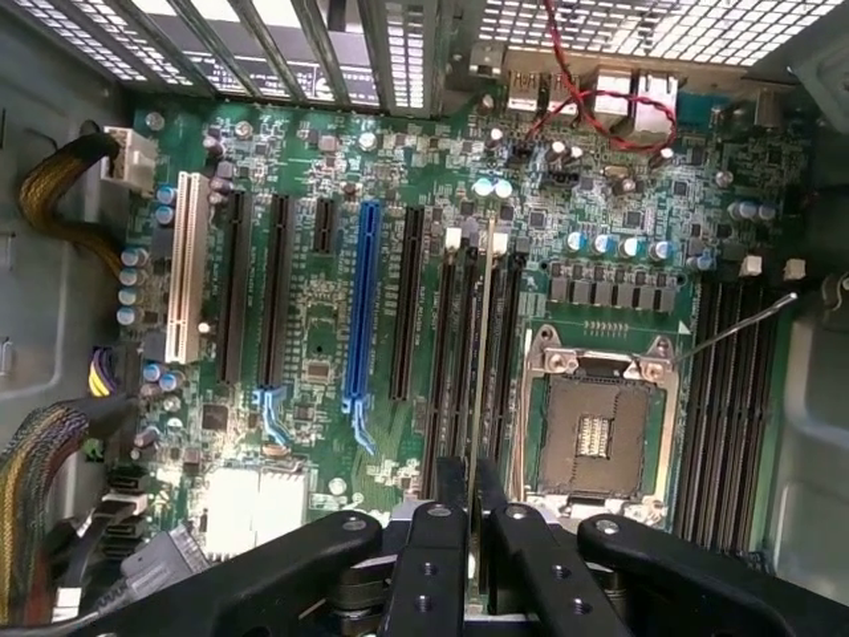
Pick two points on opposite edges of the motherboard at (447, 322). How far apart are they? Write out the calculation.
True size ≈ 27.3 cm
Edges: (122, 330), (697, 316)
Size in pixels = √((697 - 122)² + (330 - 316)²) = 575 px
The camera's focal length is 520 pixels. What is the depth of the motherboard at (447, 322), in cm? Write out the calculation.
Distance = focal length × true size / size in pixels = 520 × 27.3 / 575 = 24.7 cm
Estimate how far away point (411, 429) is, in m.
0.250
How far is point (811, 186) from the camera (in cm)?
24.5
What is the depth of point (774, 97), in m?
0.222
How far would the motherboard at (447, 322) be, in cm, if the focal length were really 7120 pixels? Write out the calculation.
Distance = focal length × true size / size in pixels = 7120 × 27.3 / 575 = 338.0 cm
